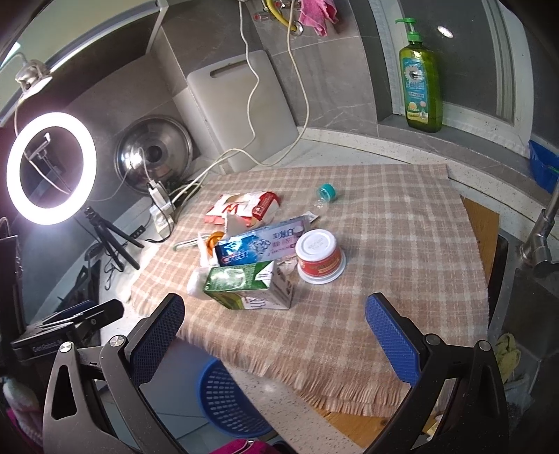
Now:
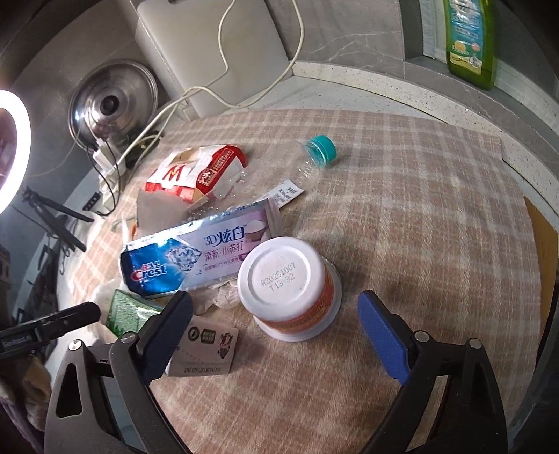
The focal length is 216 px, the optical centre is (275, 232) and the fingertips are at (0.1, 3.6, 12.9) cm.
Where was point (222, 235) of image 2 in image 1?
[282, 233]
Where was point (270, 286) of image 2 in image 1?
[312, 248]
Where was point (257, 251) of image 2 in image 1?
[303, 236]
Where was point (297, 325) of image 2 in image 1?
[326, 266]
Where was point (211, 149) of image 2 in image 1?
[256, 194]
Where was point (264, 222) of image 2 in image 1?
[302, 227]
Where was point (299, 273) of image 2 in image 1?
[325, 241]
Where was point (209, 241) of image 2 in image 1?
[275, 236]
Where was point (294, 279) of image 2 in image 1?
[323, 244]
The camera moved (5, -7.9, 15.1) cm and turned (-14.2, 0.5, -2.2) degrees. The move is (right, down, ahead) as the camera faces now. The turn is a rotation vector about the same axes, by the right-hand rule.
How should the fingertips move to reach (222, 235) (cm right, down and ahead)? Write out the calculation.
In image 1: (282, 233)
Lens distortion: small
Without the rotation = (282, 233) rotated by (14.2, -0.5, 2.2) degrees = (281, 179)
Disparity in x = 281 − 222 = 59 px
Pixels from centre = 281 − 275 = 6 px
Depth = (focal length × move right − pixels from centre × move ahead) ÷ disparity = (216 × 5 − 6 × 15.1) ÷ 59 = (1080 − 90.6) ÷ 59 = 989.4 ÷ 59 = 16.8 cm
Right of the camera = (x − centre x) × depth ÷ focal length = (222 − 275) × 16.8 ÷ 216 = -4.1 cm
Down from the camera = (y − centre y) × depth ÷ focal length = (235 − 232) × 16.8 ÷ 216 = 0.2 cm
Offset = (right, down, depth) − fingertips = (-4.1, 0.2, 16.8) − (0.1, 3.6, 12.9) = (-4.2, -3.4, 3.9) cm
Is that point where the fingertips would close? no
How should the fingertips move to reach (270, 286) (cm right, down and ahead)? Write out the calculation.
In image 1: (312, 248)
Lens distortion: small
Without the rotation = (312, 248) rotated by (14.2, -0.5, 2.2) degrees = (311, 195)
Disparity in y = 195 − 286 = -91 px
Pixels from centre = 195 − 232 = -37 px
Depth = (focal length × move down − pixels from centre × move ahead) ÷ disparity = (216 × (-7.9) − (-37) × 15.1) ÷ (-91) = (-1706.4 − (-558.7)) ÷ (-91) = -1147.7 ÷ (-91) = 12.6 cm
Right of the camera = (x − centre x) × depth ÷ focal length = (270 − 275) × 12.6 ÷ 216 = -0.3 cm
Down from the camera = (y − centre y) × depth ÷ focal length = (286 − 232) × 12.6 ÷ 216 = 3.1 cm
Offset = (right, down, depth) − fingertips = (-0.3, 3.1, 12.6) − (0.1, 3.6, 12.9) = (-0.4, -0.5, -0.3) cm
Is that point where the fingertips would close? yes
